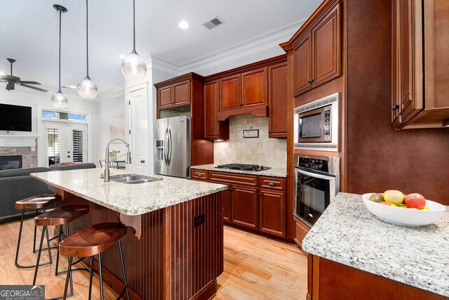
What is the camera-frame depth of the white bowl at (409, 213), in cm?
87.3
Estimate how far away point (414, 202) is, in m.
0.911
